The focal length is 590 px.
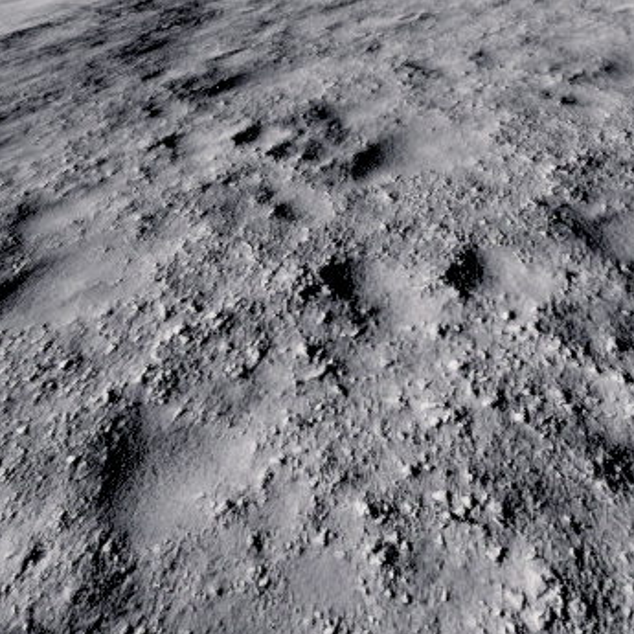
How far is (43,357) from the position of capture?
14.7 feet

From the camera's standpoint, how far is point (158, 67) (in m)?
10.9

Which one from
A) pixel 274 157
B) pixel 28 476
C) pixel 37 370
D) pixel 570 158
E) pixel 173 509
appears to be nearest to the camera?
pixel 173 509

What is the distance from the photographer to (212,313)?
472 cm

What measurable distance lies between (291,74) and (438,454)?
786cm

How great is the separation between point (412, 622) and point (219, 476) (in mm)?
1287

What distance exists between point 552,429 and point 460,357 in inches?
29.3

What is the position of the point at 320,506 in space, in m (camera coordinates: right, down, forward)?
(0.01, 1.01, 3.33)

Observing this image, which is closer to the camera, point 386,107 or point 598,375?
point 598,375

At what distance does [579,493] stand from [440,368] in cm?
110

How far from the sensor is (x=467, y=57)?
9.16 m

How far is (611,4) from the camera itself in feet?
35.5

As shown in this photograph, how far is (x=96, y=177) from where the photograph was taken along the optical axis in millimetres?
7070

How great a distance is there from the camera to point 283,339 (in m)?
4.41

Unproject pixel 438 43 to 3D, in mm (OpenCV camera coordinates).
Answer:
(2097, -4808, 10031)

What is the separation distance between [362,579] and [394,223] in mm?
3348

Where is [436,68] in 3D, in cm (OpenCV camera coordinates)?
(182, -386, 891)

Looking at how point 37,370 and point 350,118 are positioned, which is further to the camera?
point 350,118

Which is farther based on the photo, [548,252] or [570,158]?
[570,158]

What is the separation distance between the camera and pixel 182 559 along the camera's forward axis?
3151 millimetres

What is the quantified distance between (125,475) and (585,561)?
8.19ft

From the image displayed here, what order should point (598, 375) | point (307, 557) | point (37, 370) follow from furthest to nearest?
1. point (37, 370)
2. point (598, 375)
3. point (307, 557)

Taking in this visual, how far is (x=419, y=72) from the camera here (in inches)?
349
